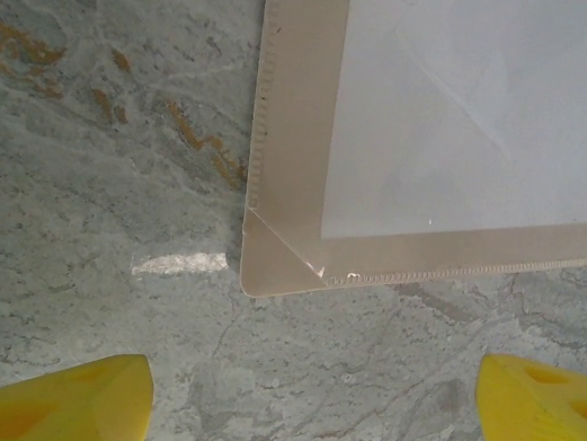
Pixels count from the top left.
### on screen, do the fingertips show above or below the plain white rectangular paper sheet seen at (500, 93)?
below

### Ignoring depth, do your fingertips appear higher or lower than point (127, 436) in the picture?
higher

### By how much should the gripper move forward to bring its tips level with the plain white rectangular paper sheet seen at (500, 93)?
~6.8 cm

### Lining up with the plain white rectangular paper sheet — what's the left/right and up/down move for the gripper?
5.6 cm right, 4.7 cm up

